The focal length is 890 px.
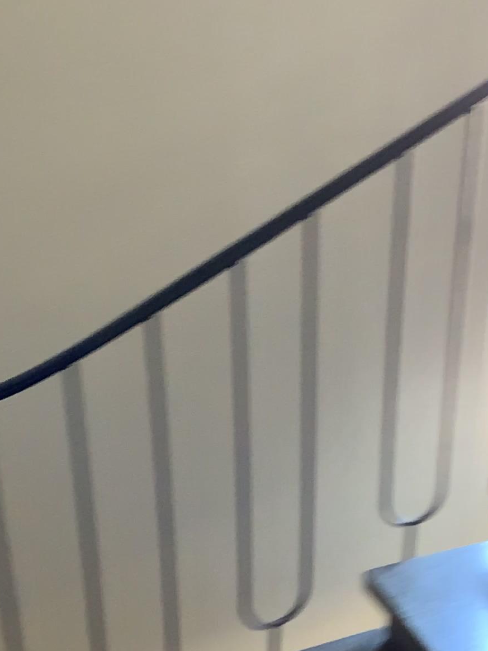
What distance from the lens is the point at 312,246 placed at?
66.4 inches

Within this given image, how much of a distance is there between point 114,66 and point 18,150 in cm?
24

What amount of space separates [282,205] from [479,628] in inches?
36.8

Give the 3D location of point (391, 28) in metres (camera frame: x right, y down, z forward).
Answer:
(0.30, -0.60, 1.83)

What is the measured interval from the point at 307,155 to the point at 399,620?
0.96m

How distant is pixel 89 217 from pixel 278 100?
1.46ft

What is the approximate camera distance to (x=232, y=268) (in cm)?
187

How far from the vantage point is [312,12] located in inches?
70.2

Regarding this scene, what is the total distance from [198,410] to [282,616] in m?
0.64

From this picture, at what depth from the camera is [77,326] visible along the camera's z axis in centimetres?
185

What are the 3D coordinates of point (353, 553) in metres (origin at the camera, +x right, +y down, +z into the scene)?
(0.28, 0.59, 2.25)

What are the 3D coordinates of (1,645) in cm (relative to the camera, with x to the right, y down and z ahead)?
(-56, 74, 205)

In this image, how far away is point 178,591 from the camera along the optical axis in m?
2.14

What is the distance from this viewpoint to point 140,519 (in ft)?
6.68

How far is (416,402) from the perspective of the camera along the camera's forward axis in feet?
7.06

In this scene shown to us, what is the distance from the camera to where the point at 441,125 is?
1.70m

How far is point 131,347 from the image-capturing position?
6.25ft
